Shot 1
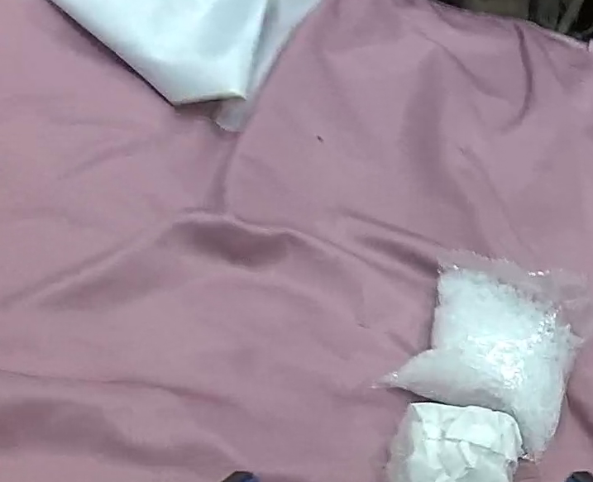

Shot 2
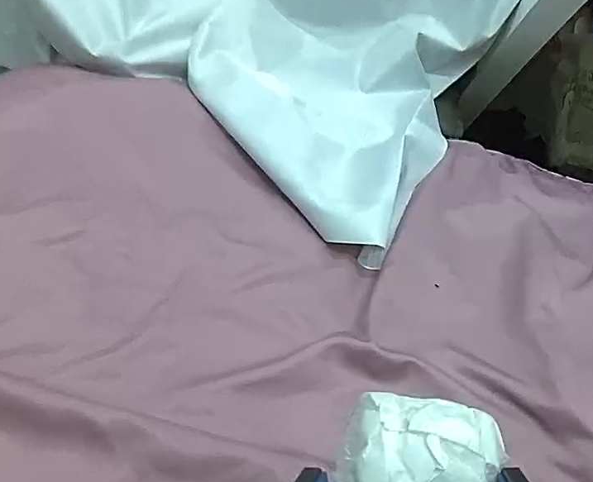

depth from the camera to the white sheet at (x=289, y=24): 62.8 centimeters
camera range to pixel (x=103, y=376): 33.8 centimeters
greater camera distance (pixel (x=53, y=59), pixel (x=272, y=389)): pixel (x=53, y=59)
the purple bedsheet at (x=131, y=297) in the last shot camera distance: 38.4 centimeters
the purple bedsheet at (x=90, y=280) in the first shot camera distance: 25.4 centimeters
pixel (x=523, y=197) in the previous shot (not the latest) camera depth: 32.4 centimeters
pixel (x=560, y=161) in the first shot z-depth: 35.3 centimeters
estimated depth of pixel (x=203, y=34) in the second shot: 57.2 centimeters
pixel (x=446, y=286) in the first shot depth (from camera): 26.0 centimeters
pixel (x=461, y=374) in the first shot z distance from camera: 21.5 centimeters
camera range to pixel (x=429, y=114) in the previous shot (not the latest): 35.4 centimeters
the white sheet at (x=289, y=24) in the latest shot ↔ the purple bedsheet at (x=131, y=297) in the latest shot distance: 37.0 centimeters
